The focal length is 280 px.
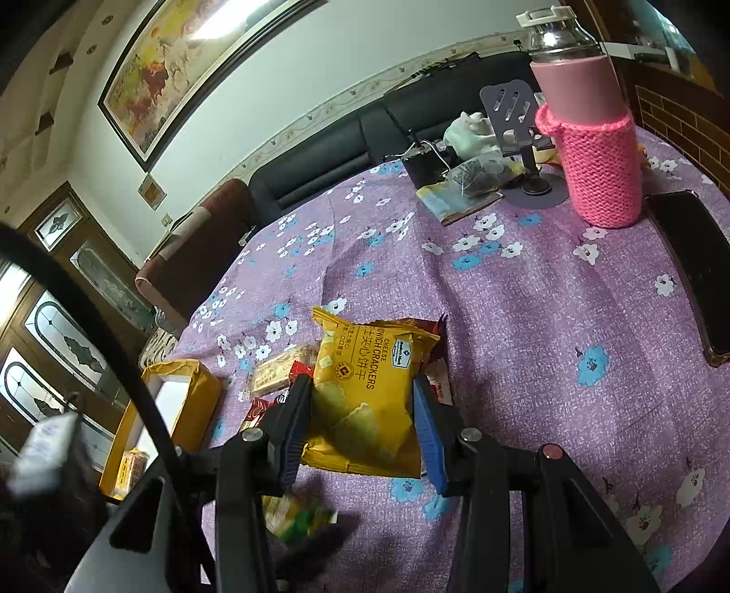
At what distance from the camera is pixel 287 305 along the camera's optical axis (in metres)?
0.314

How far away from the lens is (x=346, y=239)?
0.387 m

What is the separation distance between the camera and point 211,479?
62mm

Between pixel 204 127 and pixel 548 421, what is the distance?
2124 millimetres

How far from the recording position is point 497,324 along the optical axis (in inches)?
6.91

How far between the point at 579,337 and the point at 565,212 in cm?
14.1

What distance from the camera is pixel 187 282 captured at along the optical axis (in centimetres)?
125.0

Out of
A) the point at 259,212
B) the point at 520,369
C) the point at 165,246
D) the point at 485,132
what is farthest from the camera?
the point at 259,212

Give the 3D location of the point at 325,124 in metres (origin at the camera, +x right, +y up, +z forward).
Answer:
(-0.207, 1.037, 1.330)

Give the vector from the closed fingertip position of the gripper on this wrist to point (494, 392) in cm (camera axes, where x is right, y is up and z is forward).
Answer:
(7.7, -1.3, 1.9)

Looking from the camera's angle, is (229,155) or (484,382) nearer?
(484,382)

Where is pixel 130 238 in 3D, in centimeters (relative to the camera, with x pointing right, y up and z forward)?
(-258.4, 78.7, 228.4)

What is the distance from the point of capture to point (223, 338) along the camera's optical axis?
0.340 meters

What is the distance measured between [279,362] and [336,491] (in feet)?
0.462

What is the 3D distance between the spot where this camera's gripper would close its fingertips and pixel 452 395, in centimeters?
6.6

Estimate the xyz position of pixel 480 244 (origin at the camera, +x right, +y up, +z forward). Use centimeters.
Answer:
(10.9, 5.9, 23.7)

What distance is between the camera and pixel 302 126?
1.354 metres

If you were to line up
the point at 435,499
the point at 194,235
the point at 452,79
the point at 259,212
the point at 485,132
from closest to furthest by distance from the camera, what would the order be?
the point at 435,499, the point at 485,132, the point at 452,79, the point at 194,235, the point at 259,212

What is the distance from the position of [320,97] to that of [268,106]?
12.96 inches

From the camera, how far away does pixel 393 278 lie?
0.267m

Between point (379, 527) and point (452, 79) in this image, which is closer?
point (379, 527)

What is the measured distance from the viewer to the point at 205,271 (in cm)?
135.8

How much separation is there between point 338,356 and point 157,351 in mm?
2399

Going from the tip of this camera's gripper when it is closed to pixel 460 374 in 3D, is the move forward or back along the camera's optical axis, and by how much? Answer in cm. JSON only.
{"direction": "forward", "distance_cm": 3.8}

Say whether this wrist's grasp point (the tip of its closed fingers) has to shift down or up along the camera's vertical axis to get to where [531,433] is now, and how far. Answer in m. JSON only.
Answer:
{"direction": "down", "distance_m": 0.030}

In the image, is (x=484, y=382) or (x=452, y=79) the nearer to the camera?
(x=484, y=382)

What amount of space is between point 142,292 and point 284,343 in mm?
1340
